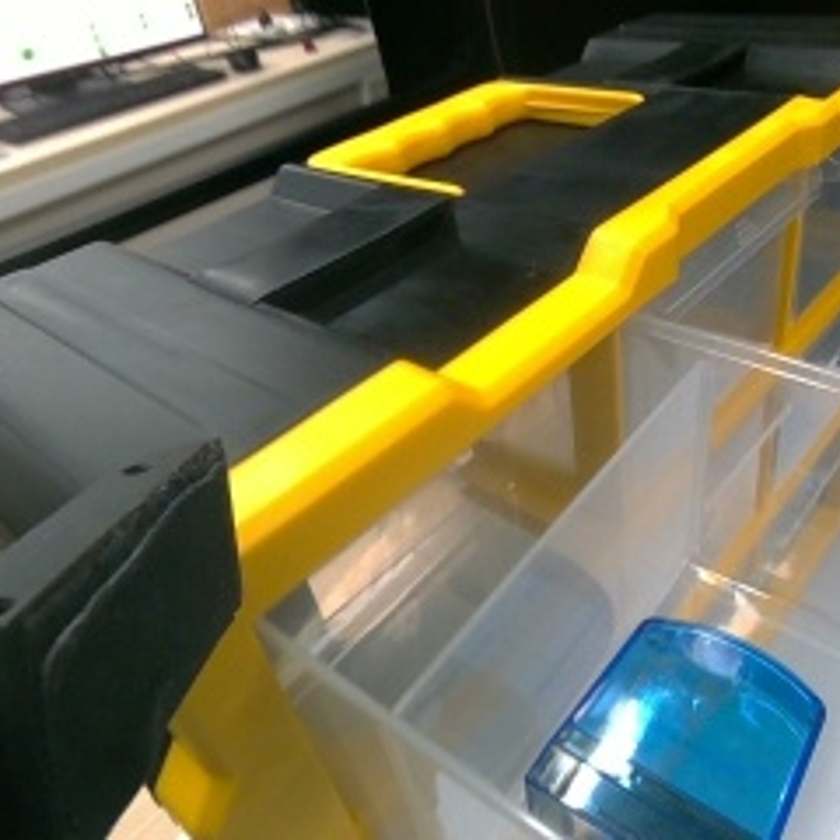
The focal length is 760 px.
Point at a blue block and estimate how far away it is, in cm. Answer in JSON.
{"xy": [677, 736], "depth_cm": 17.4}
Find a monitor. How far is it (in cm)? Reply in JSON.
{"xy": [29, 40], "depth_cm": 140.3}
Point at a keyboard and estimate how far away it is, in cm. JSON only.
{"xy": [96, 103], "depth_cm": 135.0}
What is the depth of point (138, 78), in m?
1.46
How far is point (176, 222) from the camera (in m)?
1.01
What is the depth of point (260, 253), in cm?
21.1
